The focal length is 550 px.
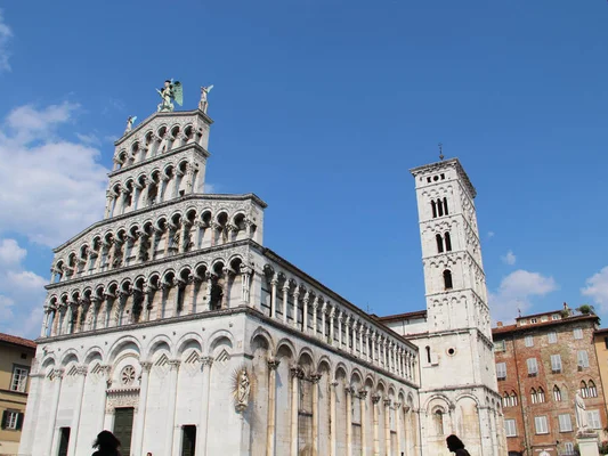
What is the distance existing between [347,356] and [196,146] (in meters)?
17.0

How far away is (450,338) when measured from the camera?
50101 mm

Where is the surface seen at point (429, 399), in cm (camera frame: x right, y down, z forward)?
(1102, 1509, 4881)

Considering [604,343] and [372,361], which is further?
[604,343]

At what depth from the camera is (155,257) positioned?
32455mm

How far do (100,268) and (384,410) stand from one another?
22.9m

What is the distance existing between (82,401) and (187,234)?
1104cm

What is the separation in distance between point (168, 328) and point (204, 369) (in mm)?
3459

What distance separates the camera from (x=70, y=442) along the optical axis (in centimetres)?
3023

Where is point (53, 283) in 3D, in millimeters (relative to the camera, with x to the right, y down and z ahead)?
(-16316, 3597, 35977)

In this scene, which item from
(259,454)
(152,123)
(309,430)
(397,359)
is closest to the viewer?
(259,454)

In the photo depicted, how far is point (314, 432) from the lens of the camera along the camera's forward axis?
3124cm

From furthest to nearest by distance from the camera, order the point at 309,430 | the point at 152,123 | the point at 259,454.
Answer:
1. the point at 152,123
2. the point at 309,430
3. the point at 259,454

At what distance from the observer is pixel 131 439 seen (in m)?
28.5

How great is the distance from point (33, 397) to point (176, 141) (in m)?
17.9

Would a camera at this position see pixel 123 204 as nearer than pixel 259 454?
No

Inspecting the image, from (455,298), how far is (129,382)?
31.6 meters

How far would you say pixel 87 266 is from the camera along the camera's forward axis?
1391 inches

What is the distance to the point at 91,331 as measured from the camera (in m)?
32.3

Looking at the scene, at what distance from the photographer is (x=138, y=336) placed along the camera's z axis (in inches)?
1186

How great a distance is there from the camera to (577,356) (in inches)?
2071

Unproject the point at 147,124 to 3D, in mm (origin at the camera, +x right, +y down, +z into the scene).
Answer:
(-10708, -7070, 37945)
